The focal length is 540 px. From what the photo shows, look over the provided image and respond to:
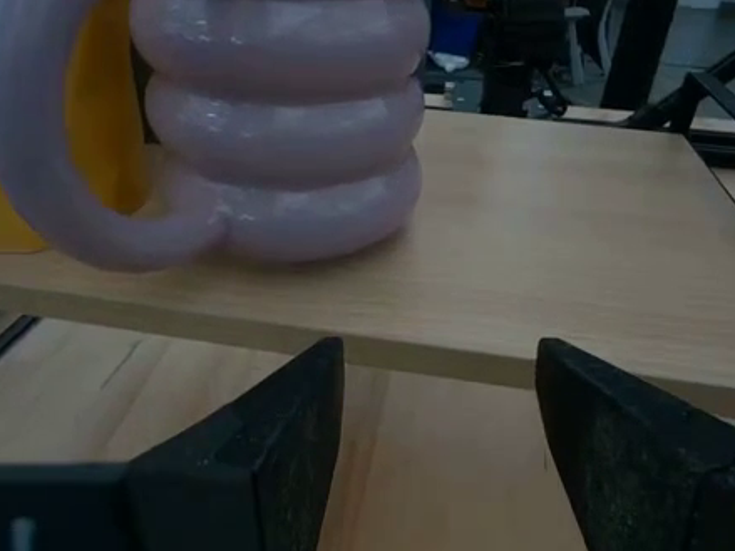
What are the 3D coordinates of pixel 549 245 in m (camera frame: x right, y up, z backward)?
(0.063, 0.010, -0.184)

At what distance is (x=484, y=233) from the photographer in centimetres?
18.9

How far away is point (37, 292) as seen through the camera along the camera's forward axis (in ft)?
0.555

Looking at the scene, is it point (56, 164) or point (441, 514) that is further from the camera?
point (441, 514)

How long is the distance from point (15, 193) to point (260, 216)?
0.195ft

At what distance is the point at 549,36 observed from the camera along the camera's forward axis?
58.6cm

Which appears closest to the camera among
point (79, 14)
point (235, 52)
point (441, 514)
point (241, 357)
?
point (79, 14)

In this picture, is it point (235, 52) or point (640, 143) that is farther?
point (640, 143)

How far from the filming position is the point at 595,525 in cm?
8.1

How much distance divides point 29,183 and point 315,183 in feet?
0.224

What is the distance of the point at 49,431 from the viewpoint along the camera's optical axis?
29.9 centimetres

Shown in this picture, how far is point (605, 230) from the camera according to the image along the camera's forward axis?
0.194 meters

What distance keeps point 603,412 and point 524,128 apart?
0.759 feet

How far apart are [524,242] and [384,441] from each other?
0.525ft

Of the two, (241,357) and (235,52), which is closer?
(235,52)

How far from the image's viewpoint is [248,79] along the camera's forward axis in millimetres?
135

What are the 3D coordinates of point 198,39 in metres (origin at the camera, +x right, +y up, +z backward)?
(-0.040, 0.057, -0.131)

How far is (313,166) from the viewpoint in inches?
5.81

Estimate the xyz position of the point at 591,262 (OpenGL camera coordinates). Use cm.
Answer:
(7.5, 0.4, -17.6)

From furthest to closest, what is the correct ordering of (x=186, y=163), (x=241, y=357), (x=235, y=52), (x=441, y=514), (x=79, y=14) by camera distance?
1. (x=241, y=357)
2. (x=441, y=514)
3. (x=186, y=163)
4. (x=235, y=52)
5. (x=79, y=14)

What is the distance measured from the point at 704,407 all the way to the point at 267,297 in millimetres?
127

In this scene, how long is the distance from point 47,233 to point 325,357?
65 millimetres

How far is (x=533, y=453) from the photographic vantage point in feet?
0.962
